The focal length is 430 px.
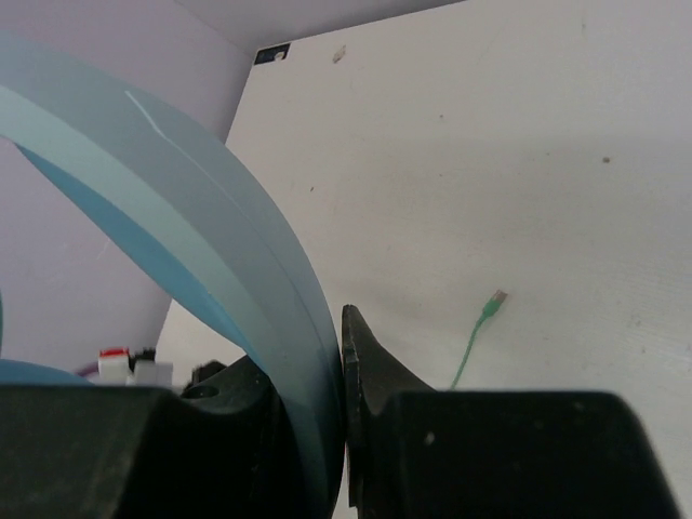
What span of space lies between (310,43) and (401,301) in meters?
0.53

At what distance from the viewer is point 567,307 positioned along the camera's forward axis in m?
0.40

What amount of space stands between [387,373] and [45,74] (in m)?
0.08

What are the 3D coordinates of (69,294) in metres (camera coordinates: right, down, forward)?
(-0.503, 0.052, 0.762)

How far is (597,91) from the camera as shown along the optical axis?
425 millimetres

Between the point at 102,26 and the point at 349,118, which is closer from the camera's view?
the point at 349,118

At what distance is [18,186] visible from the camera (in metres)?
0.68

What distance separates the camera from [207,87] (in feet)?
2.82

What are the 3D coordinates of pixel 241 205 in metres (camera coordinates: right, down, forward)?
(-0.019, -0.011, 0.076)

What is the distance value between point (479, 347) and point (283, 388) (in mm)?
399

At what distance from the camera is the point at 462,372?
0.45 meters

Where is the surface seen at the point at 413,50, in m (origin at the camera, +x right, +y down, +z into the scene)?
(0.096, -0.308, 0.600)

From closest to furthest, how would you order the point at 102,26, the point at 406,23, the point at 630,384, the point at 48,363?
the point at 630,384
the point at 406,23
the point at 102,26
the point at 48,363

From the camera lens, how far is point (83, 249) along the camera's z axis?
764 mm

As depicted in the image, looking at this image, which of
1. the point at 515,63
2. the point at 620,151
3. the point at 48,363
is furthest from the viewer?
the point at 48,363

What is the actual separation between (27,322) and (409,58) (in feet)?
2.50

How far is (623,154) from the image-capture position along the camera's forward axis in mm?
396

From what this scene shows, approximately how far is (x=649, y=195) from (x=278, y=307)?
16.45 inches

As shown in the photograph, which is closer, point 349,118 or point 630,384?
point 630,384

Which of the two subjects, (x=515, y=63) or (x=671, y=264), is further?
(x=515, y=63)

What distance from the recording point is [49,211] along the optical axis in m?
0.71

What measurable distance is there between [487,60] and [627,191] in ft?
0.80

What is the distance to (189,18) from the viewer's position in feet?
2.65
